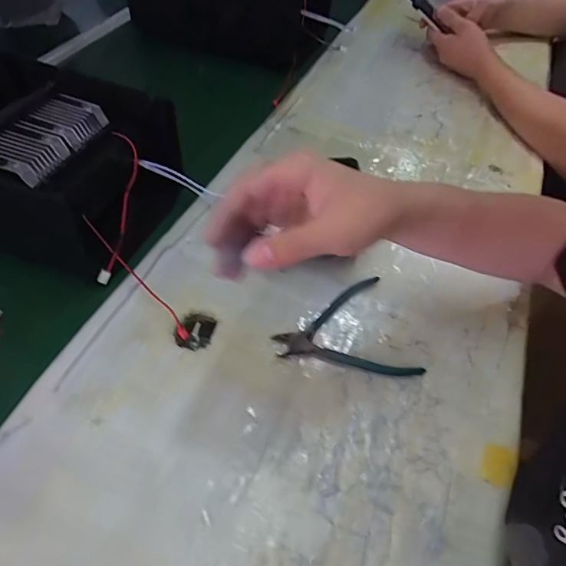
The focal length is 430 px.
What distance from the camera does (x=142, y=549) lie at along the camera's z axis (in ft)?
1.069

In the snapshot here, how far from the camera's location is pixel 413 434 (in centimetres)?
39.2

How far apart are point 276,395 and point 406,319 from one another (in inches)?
6.56

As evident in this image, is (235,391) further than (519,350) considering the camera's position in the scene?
No

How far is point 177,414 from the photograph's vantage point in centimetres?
39.4

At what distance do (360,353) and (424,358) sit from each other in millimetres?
65

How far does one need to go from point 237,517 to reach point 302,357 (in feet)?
0.508

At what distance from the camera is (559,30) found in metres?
0.913

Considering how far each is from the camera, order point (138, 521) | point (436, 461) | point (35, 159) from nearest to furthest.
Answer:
point (138, 521)
point (436, 461)
point (35, 159)

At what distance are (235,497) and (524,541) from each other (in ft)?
0.687

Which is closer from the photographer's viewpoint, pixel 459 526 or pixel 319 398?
pixel 459 526

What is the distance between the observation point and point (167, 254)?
0.499m

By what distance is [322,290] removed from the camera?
483 mm

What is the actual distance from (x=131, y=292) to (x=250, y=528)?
261 mm

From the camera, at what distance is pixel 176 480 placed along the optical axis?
356 mm

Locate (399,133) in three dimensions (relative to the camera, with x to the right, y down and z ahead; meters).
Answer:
(0.183, -0.233, 0.679)

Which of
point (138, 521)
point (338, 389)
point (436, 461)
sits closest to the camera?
point (138, 521)

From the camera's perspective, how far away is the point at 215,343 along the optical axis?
1.440ft

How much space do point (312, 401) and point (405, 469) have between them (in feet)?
0.324

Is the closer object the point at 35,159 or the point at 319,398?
the point at 319,398

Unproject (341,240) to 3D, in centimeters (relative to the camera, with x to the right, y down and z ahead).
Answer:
(4.0, -2.9, 29.8)

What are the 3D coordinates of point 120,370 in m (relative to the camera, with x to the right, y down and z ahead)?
(-0.157, 0.084, 0.417)

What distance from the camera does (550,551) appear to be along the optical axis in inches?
10.66
